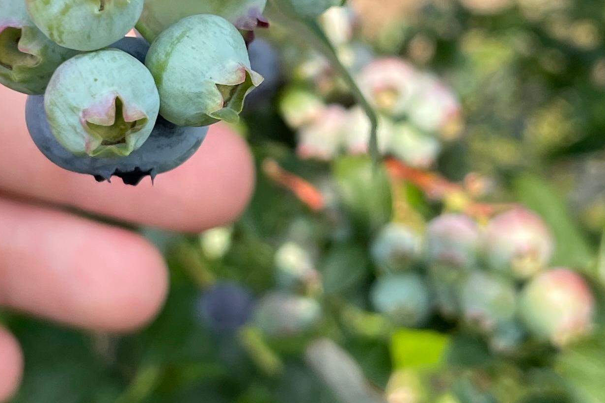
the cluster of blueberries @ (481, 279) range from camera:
7.9 in
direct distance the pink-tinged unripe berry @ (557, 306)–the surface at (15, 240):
4.2 in
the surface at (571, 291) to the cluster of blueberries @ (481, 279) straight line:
0.6 in
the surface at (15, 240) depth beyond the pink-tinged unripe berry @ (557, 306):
1.9 in
